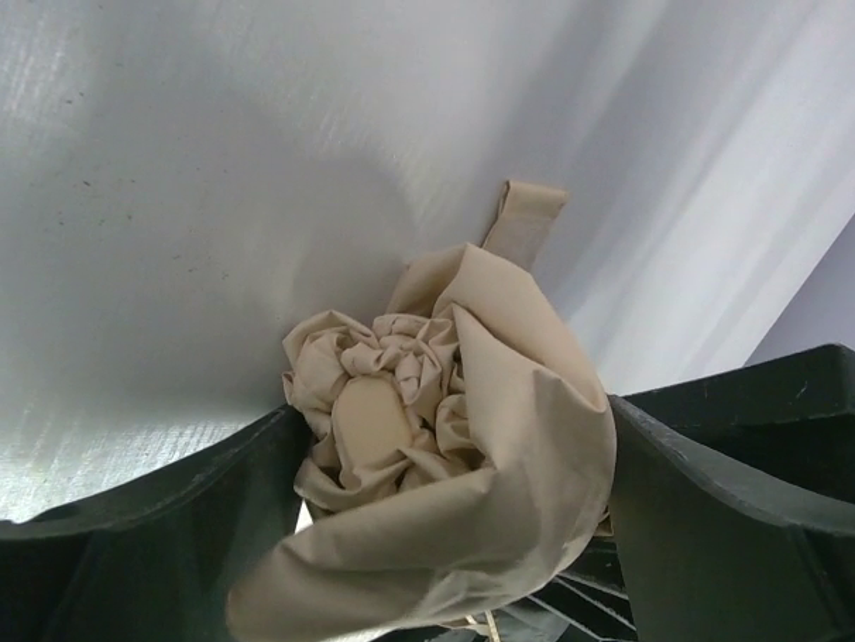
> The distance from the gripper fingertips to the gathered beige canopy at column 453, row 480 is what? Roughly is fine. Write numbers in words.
five centimetres
